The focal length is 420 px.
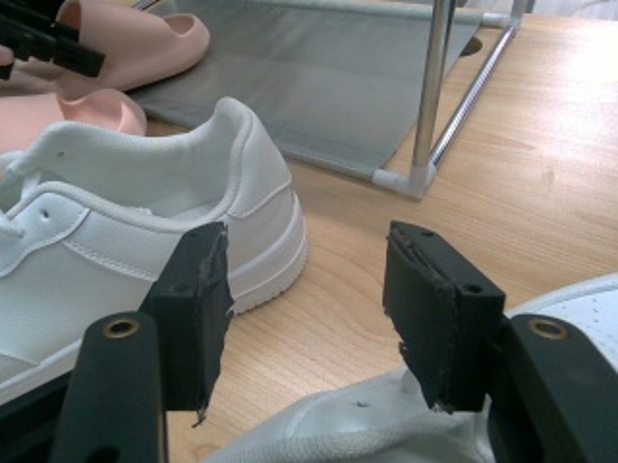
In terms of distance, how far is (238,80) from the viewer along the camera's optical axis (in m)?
0.405

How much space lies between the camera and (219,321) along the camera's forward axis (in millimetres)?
85

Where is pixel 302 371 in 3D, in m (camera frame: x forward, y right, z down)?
(0.213, -0.004, 0.071)

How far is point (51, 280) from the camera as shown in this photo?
175 millimetres

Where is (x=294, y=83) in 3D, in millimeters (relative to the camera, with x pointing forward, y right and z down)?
(390, -14, -138)

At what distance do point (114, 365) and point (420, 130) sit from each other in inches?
8.92

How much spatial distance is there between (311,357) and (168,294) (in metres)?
0.158

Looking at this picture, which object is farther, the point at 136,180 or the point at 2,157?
the point at 136,180

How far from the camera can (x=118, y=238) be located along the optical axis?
0.568 feet

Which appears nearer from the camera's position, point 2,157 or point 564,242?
point 2,157

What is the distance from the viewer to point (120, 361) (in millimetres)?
59

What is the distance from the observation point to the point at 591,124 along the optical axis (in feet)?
1.055

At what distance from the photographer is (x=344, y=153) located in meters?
0.318

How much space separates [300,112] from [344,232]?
0.138 metres

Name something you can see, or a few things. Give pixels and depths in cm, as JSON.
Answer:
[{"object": "rack leg", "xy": [431, 87], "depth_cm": 22.6}]

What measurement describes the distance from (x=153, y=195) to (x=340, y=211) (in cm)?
12.1

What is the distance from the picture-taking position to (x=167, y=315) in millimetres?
71

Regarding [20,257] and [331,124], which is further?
[331,124]
